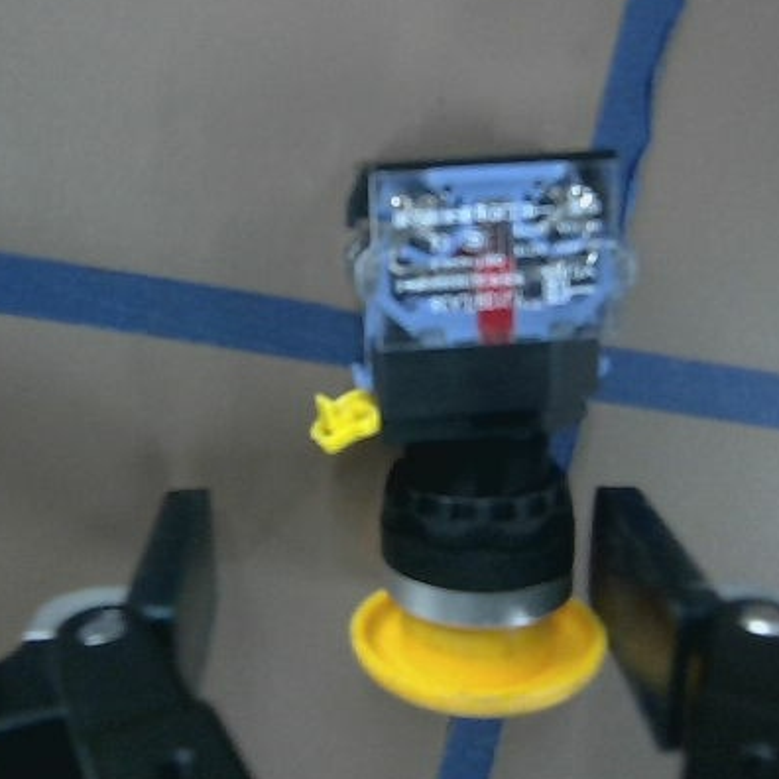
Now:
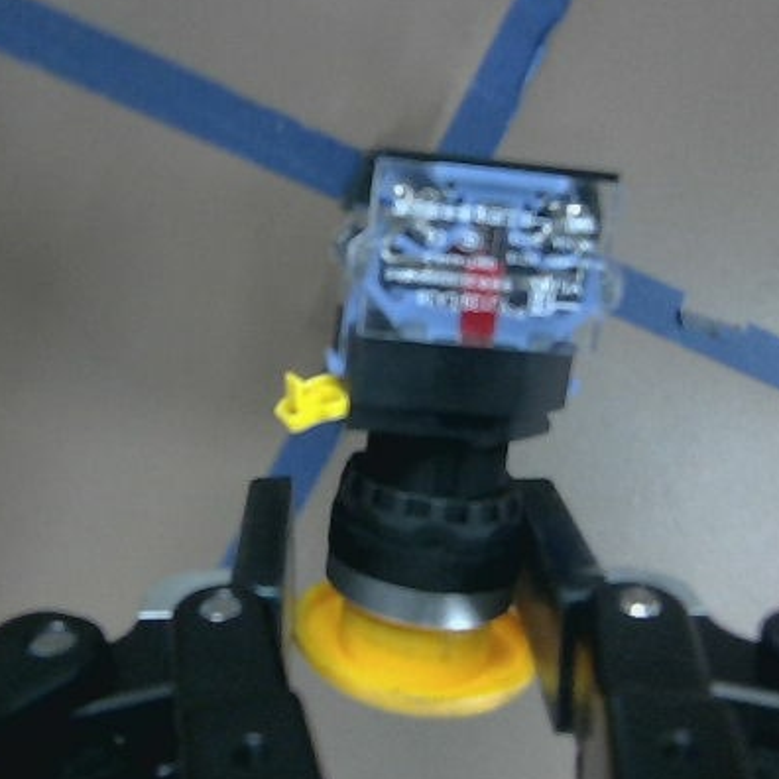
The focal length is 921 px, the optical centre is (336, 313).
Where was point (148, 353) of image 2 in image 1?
[306, 578]
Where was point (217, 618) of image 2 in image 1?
on the gripper
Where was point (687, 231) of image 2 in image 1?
out of view
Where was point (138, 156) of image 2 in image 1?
[253, 389]
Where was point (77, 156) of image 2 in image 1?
[195, 404]
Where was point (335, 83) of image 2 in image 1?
hidden
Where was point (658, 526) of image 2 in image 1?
out of view
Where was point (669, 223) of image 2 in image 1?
out of view
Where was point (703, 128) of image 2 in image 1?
out of view
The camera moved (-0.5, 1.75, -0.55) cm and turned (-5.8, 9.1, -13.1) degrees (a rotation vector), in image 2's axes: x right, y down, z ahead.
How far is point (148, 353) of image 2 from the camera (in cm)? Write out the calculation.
In image 1: (306, 578)
Lens distortion: small
Without the rotation = (306, 578) rotated by (5.8, -9.1, 13.1) degrees = (112, 455)
Disparity in y = 455 - 353 = 102 px
Pixels from centre = 455 - 313 = 142 px
Depth = (focal length · move down - pixels from centre · move ahead) / disparity = (921 · 1.75 - 142 · (-0.55)) / 102 = (1611.75 - (-78.1)) / 102 = 1689.85 / 102 = 16.6 cm
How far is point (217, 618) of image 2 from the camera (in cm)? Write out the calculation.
In image 1: it moves with the camera, so can't triangulate
Depth ≈ 11.1 cm
